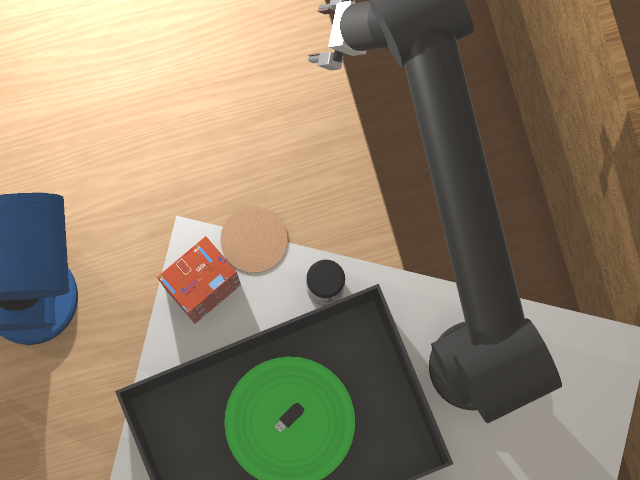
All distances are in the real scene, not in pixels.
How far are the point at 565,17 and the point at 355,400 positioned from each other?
26.26 inches

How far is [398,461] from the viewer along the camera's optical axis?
121.02 inches

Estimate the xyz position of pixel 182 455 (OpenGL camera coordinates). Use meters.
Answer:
(-0.193, -0.302, -3.075)

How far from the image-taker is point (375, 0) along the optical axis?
2.797m

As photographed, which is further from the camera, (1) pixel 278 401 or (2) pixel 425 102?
(1) pixel 278 401

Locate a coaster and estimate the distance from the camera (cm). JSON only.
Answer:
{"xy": [253, 239], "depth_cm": 311.1}

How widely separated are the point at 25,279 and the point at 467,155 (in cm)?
59.0

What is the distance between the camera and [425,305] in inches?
122.20

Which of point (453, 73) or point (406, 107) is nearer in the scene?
point (453, 73)

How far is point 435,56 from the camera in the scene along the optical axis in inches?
108.95

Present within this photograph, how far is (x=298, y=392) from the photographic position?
3.082m

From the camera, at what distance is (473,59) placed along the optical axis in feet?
13.223

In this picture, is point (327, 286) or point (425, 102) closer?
point (425, 102)

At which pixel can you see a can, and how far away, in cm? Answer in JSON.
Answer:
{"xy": [325, 282], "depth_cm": 297.3}

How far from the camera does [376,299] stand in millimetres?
3040

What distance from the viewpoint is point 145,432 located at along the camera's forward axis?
3.079 metres

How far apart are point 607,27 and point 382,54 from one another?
1.065m

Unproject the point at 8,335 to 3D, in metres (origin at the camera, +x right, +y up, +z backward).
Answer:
(-0.435, -0.133, -3.065)

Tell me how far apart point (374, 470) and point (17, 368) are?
523 millimetres
